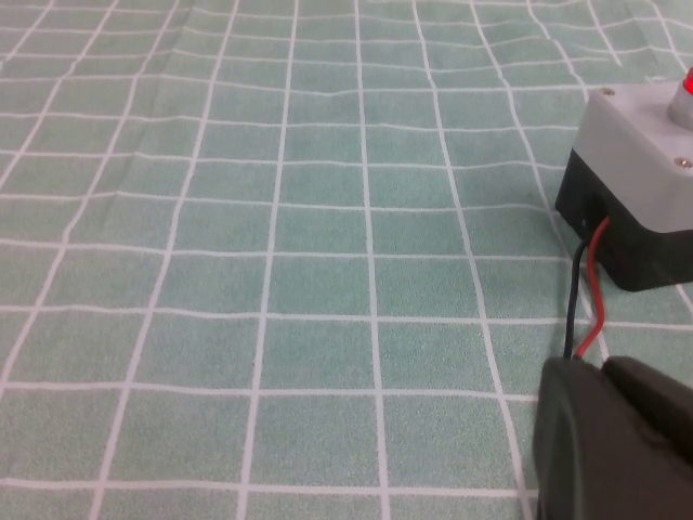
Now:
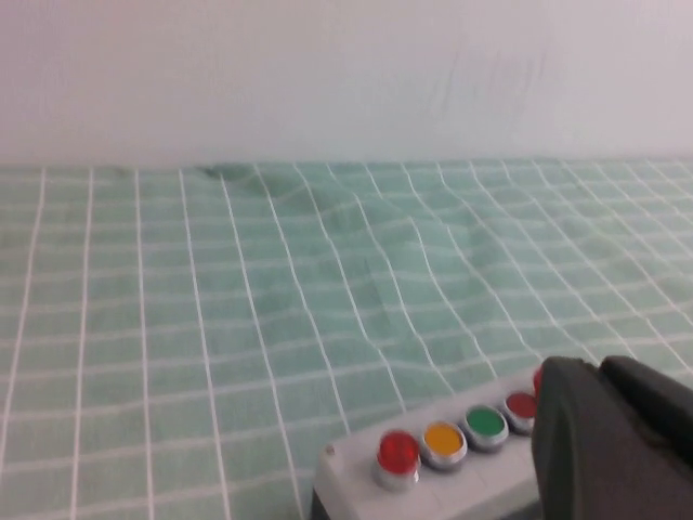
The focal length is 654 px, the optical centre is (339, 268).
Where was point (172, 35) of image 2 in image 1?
out of view
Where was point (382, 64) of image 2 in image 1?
out of view
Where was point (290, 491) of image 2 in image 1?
[531, 177]
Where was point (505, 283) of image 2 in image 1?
out of view
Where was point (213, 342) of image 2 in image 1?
[437, 56]
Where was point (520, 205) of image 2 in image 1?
out of view
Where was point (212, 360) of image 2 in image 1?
[434, 69]
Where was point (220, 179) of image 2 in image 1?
out of view
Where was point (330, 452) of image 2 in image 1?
[610, 94]
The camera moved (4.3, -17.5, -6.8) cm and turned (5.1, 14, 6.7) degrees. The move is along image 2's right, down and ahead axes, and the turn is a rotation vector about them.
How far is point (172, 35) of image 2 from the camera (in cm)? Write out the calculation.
In image 1: out of view, so can't triangulate
Depth by eye ~ 67.5 cm
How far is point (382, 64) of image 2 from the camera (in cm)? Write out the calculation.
In image 1: out of view, so can't triangulate
Depth by eye ~ 76.1 cm
